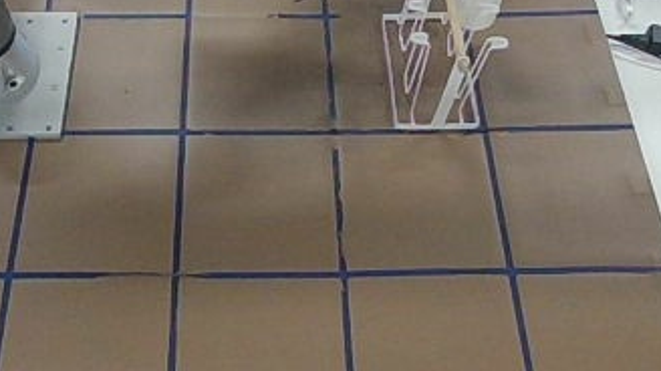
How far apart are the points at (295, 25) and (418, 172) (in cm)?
34.5
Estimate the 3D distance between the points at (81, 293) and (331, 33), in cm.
59.9
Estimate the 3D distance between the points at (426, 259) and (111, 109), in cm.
54.6
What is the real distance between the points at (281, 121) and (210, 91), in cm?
12.9
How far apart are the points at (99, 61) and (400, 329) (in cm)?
65.4
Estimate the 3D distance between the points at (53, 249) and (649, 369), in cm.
83.7
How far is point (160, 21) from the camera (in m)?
1.297
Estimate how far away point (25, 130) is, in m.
1.180
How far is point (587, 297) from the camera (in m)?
1.035
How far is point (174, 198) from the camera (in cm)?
112.2
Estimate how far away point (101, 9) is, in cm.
130.7
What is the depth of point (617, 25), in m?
1.371
